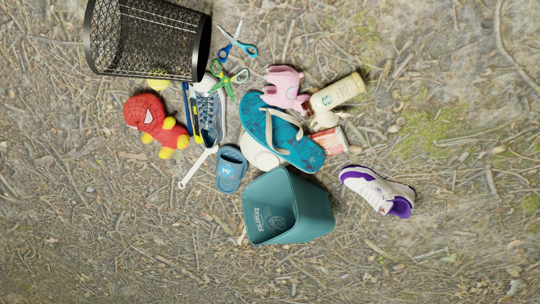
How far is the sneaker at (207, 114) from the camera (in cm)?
110.6
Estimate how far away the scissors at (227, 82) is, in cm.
103.7
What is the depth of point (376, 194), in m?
1.10
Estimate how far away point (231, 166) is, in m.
1.22
